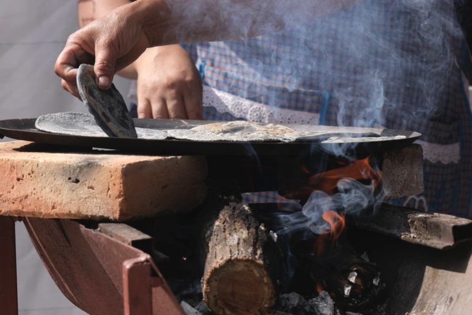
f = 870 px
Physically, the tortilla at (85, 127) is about 17 centimetres in length.
